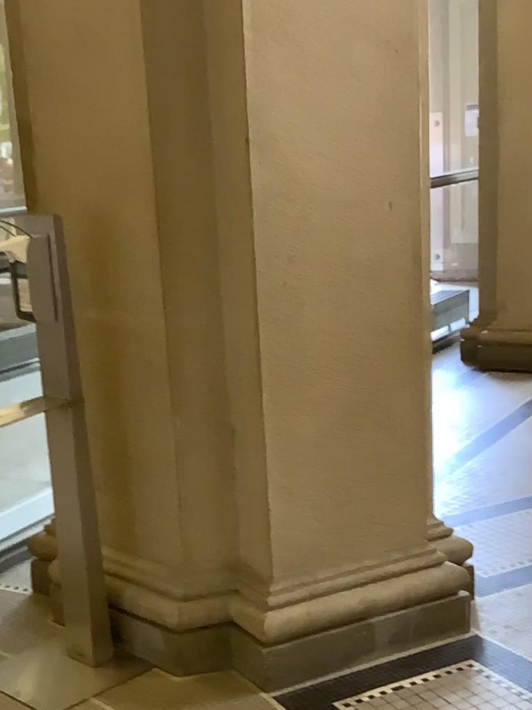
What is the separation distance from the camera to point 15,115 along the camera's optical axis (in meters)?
3.41

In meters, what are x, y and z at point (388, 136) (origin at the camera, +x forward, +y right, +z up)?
(3.18, 0.33, 0.60)

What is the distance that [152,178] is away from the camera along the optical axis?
121 inches

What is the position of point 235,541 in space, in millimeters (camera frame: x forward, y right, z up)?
(3190, -85, -533)

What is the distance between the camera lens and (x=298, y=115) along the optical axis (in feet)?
9.70

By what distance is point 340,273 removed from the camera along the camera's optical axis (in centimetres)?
313

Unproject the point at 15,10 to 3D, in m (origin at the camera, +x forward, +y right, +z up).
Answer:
(3.31, -0.73, 1.00)

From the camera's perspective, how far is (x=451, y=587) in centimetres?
341

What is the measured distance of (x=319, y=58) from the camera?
2.98 m

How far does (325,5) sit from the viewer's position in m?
2.97

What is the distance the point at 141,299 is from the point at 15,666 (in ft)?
3.89

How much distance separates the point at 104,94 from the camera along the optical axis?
10.2ft

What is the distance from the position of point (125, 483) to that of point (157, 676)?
0.59 m

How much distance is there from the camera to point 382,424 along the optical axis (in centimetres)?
334

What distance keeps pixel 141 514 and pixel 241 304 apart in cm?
74
